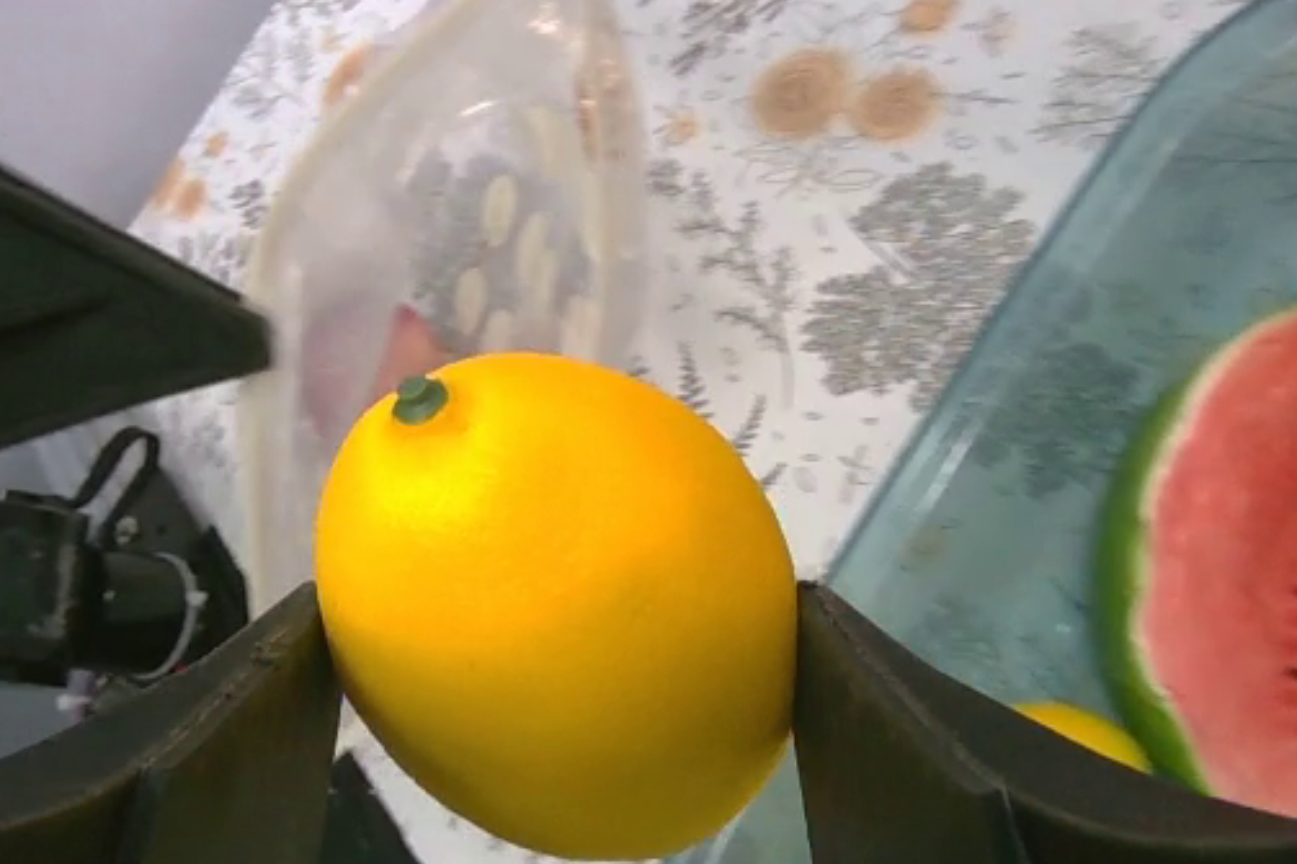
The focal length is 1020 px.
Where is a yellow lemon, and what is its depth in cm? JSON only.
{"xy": [560, 594], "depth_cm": 11.4}
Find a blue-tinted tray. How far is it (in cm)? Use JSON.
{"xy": [1246, 194], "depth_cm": 30.5}
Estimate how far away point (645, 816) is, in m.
0.125
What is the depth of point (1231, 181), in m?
0.308
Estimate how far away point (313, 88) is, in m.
0.588
